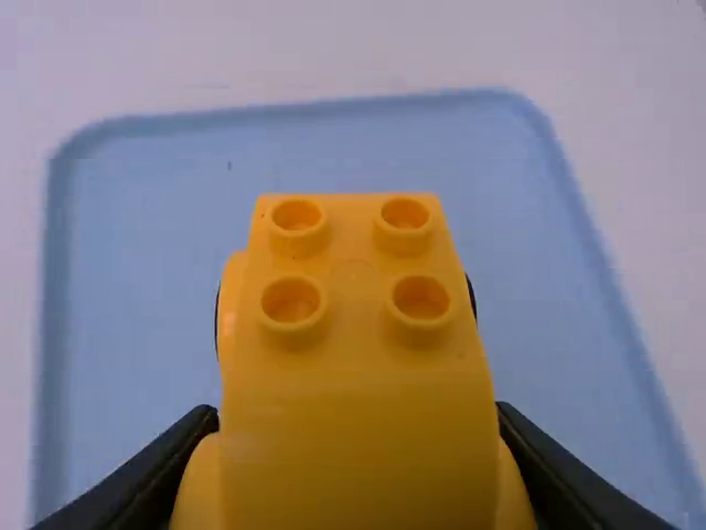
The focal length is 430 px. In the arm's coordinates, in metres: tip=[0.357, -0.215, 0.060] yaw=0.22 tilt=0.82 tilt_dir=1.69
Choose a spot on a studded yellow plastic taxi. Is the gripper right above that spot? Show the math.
Studded yellow plastic taxi: at (354, 442)
Where the gripper would land: (357, 428)
Offset right in the picture: about -0.004 m
Offset up in the picture: about -0.002 m
Picture right, in the arm's axes = (cos(yaw), sin(yaw)) = (cos(0.22), sin(0.22)) = (0.976, 0.218)
Picture up, in the arm's axes = (-sin(yaw), cos(yaw)) = (-0.218, 0.976)
Move = offset right * picture right + offset up * picture up = -0.004 * (0.976, 0.218) + (-0.002) * (-0.218, 0.976) = (-0.003, -0.003) m
Goal = tip + move = (0.357, -0.215) + (-0.003, -0.003) = (0.354, -0.218) m
Distance to move = sqrt((-0.003)^2 + (-0.003)^2) = 0.004 m
Lined up (within 0.02 m)? 0.004 < 0.02, so yes
